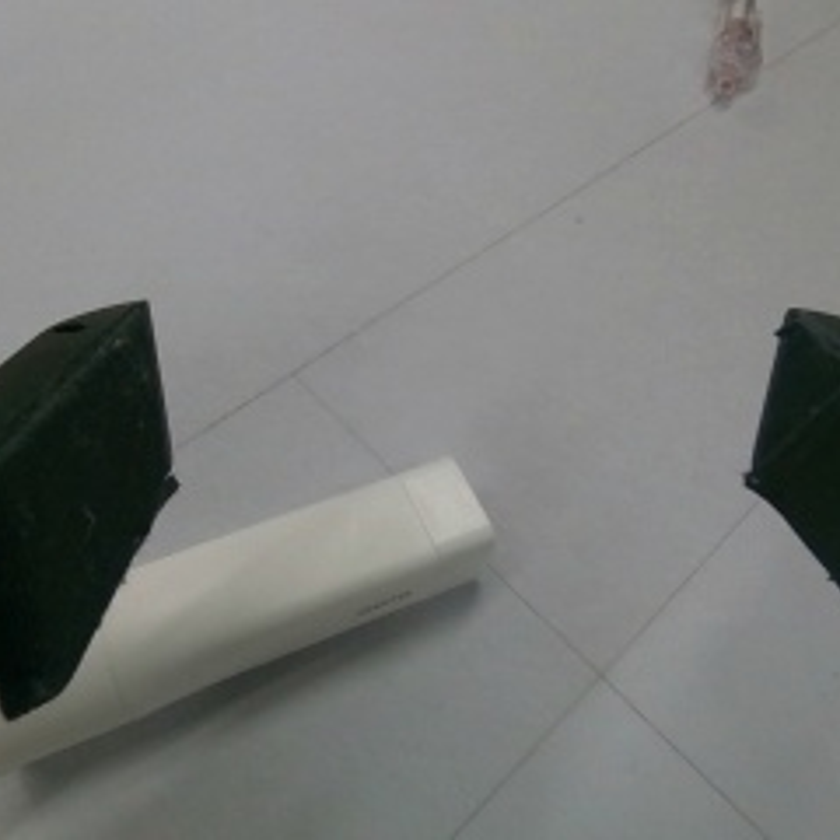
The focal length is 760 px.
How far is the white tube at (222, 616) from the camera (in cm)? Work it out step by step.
Real span ≈ 2.2 cm
Opposite edges: (194, 547), (244, 667)
Span in pixels = √((244 - 194)² + (667 - 547)²) = 130 px
Distance = focal length · real span / span in pixels = 760 · 2.2 / 130 = 12.9 cm
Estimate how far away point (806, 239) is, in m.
0.216
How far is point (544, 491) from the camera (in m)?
0.163
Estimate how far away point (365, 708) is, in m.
0.135
